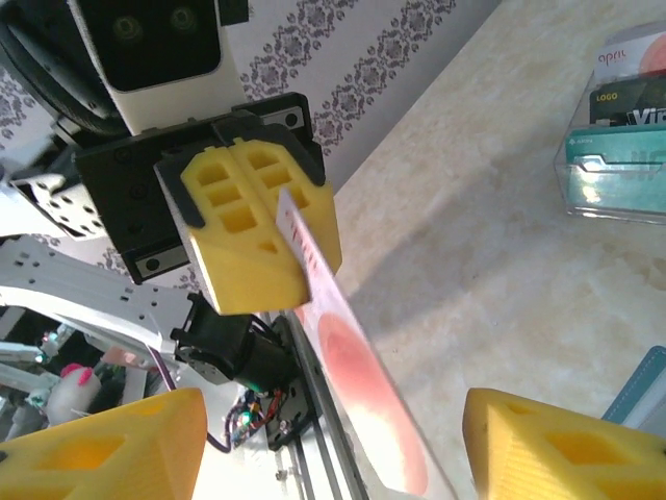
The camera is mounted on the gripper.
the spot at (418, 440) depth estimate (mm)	89
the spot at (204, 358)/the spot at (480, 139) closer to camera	spot at (204, 358)
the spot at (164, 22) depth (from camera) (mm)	134
